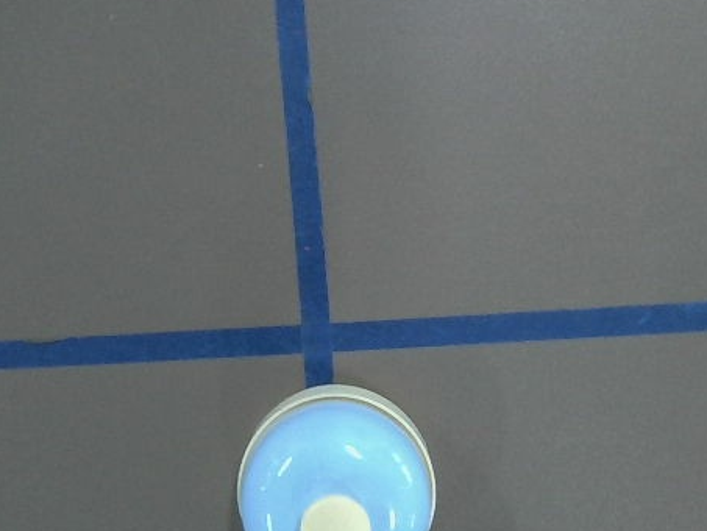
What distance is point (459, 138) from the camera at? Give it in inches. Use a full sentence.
Seen from the camera, point (459, 138) lies at a depth of 9.5 in.
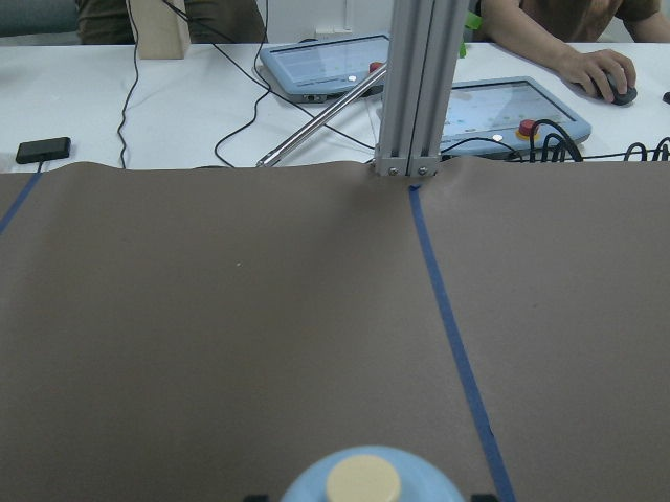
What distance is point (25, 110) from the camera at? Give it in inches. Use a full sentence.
Seen from the camera, point (25, 110) lies at a depth of 32.8 in.
